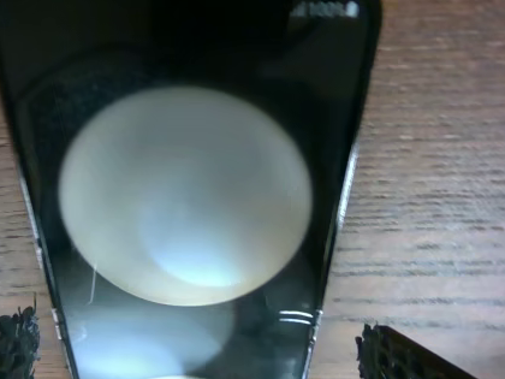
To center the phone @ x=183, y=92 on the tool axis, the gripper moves 0.004 m to the left and 0.058 m up.
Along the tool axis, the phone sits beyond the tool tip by 0.013 m.
